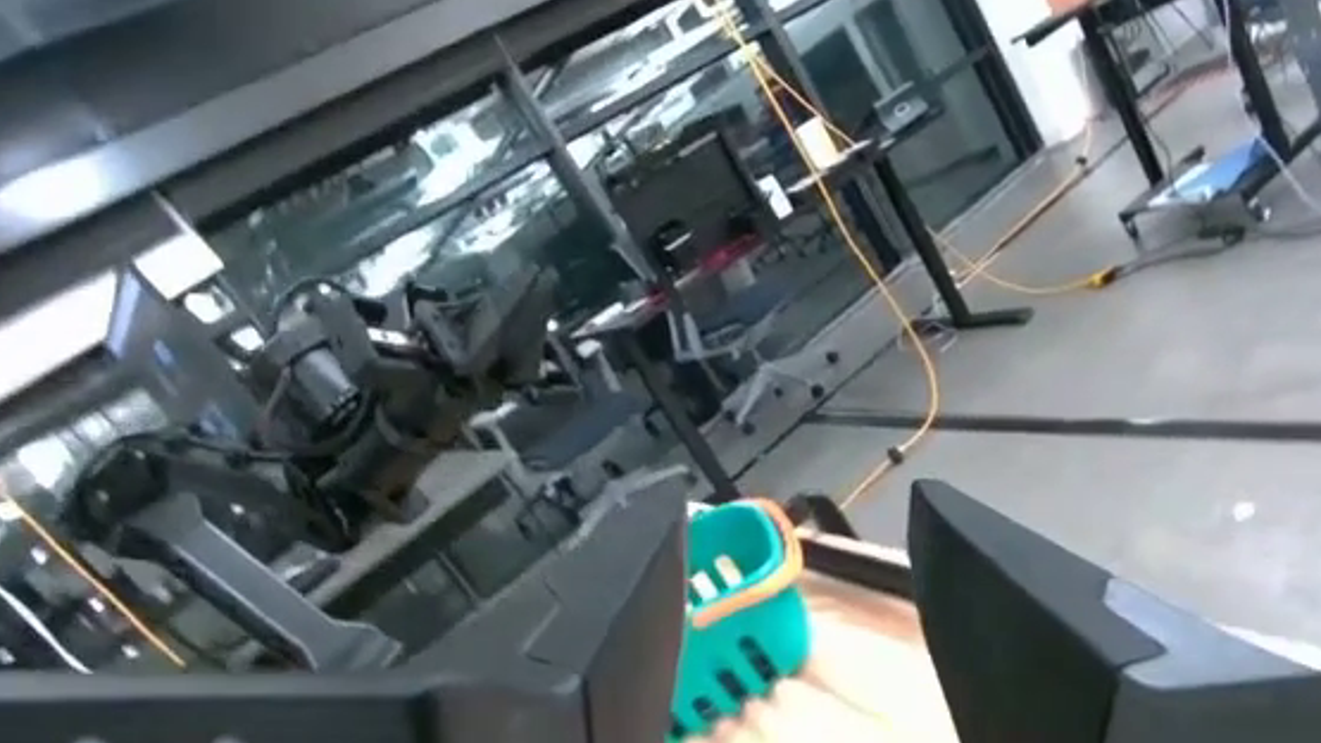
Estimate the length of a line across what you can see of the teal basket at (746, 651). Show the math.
True span ~ 16.1 cm
Edges: (736, 712), (757, 501)
Span in the image = sqrt((757 - 736)**2 + (712 - 501)**2) = 212 px
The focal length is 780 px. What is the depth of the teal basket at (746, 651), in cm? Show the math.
Distance = focal length * true span / span in the image = 780 * 16.1 / 212 = 59.2 cm
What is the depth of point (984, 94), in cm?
496.9
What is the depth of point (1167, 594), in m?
1.567
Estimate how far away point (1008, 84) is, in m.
4.911
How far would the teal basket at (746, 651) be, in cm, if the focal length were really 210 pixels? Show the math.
Distance = focal length * true span / span in the image = 210 * 16.1 / 212 = 15.9 cm
